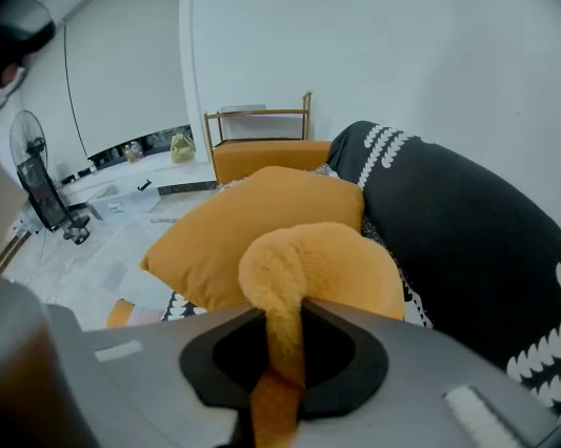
1. The point at (339, 189) vs the point at (298, 98): is the first one farther from the camera? Answer yes or no.
no
2. From the camera, how far is the point at (191, 122)? I need it in centimeters. Tell me briefly.
Seen from the camera, the point at (191, 122) lies at a depth of 108.1cm.
3. Tell me if the point at (394, 100) is farther away than the point at (325, 151). Answer yes or no.
no
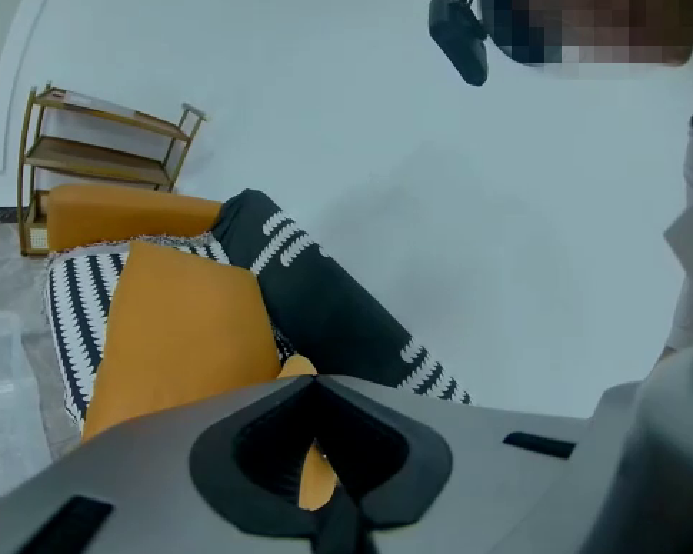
4. The point at (177, 184) vs the point at (472, 284): is the first one farther from the camera? Answer yes or no.
yes
5. From the camera, how far is the point at (162, 389)? I need it in centimeters. Tell me briefly.
Seen from the camera, the point at (162, 389) lies at a depth of 23.3cm.
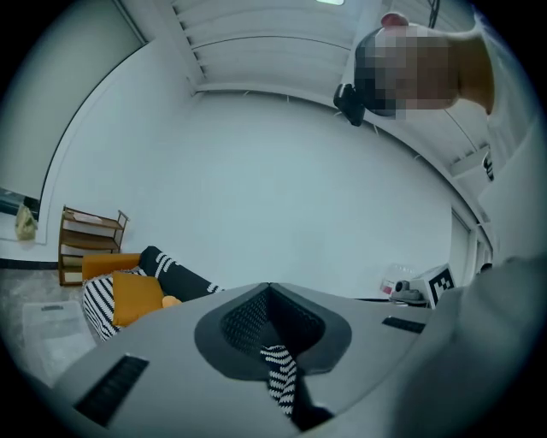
6. The point at (242, 101) vs the point at (352, 275): is the first one farther from the camera? Answer yes or no.
yes
7. From the camera, how far is the point at (341, 174)? I need it in centimeters. Tell me briefly.
Seen from the camera, the point at (341, 174) lies at a depth of 105.4cm.
